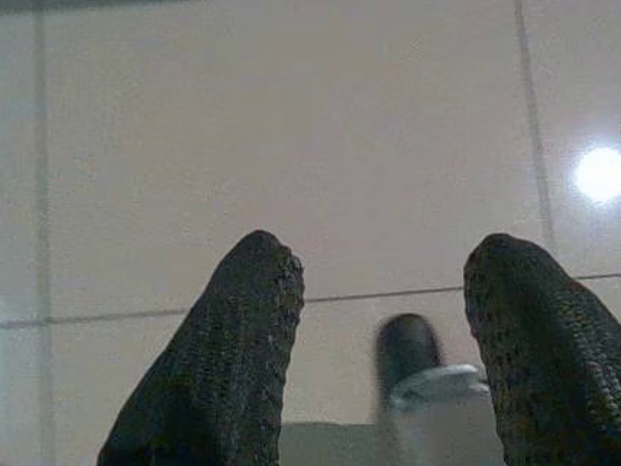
Question: Which is closer: the point at (x=562, y=26), the point at (x=507, y=291)?
Answer: The point at (x=507, y=291)

Question: Depth of the point at (x=404, y=303) from the viewer?
Answer: 25.8 inches

Question: I need to know which of the point at (x=22, y=306) and the point at (x=225, y=330) is farther from the camera.
Answer: The point at (x=22, y=306)

Question: In three-dimensional space, how far apart are the point at (x=225, y=330) and the point at (x=507, y=291)?
Answer: 1.6 inches

Question: How far is the point at (x=617, y=239) from where the picture was taken?
Answer: 25.3 inches

Question: Can you tell if the point at (x=77, y=141) is more than 40 inches away from the camera? Yes or no?
Answer: No

Question: Distance, the point at (x=404, y=303) to the point at (x=77, y=141)?
Answer: 16.7 inches

